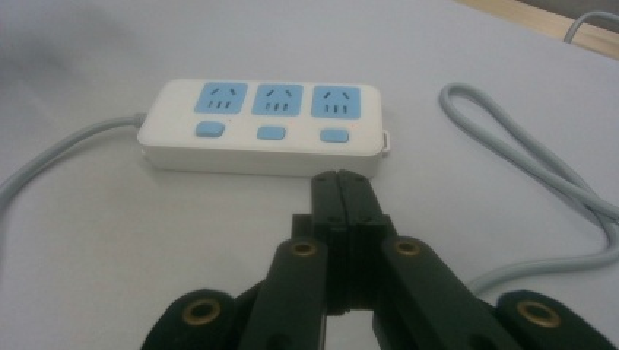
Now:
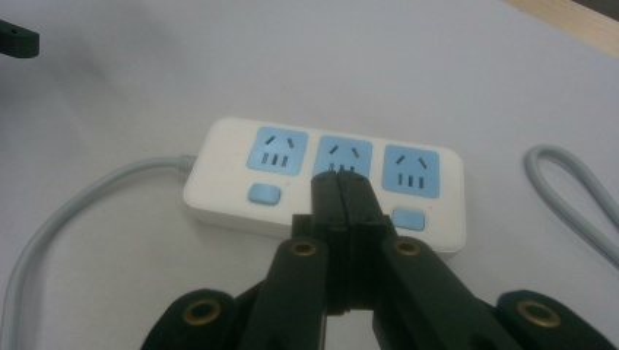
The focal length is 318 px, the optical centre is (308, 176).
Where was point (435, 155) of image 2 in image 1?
[357, 89]
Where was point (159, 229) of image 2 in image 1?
[119, 179]
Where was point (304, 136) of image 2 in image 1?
[244, 86]
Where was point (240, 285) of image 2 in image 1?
[193, 213]
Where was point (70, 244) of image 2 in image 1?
[33, 199]
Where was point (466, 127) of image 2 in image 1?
[390, 78]
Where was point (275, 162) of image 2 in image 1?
[219, 106]
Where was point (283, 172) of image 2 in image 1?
[226, 112]
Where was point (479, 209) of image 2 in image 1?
[403, 136]
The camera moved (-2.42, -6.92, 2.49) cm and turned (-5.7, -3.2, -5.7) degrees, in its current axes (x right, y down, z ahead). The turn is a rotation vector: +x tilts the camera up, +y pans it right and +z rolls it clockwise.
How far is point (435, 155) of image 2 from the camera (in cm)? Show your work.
Match in image 1: (357, 89)
Lens distortion: small
With the camera's turn undone = (357, 89) rotated by (5.7, 3.2, 5.7) degrees = (388, 59)
Disparity in y = 59 − 155 = -96 px
Pixels from centre = 59 − 176 = -117 px
Depth = (focal length × move down − pixels from centre × move ahead) ÷ disparity = (318 × (-6.92) − (-117) × 2.49) ÷ (-96) = (-2200.56 − (-291.33)) ÷ (-96) = -1909.23 ÷ (-96) = 19.9 cm
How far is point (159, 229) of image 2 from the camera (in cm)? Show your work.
Match in image 1: (119, 179)
Lens distortion: small
With the camera's turn undone = (119, 179) rotated by (5.7, 3.2, 5.7) degrees = (143, 130)
Disparity in y = 130 − 229 = -99 px
Pixels from centre = 130 − 176 = -46 px
Depth = (focal length × move down − pixels from centre × move ahead) ÷ disparity = (318 × (-6.92) − (-46) × 2.49) ÷ (-99) = (-2200.56 − (-114.54)) ÷ (-99) = -2086.02 ÷ (-99) = 21.1 cm
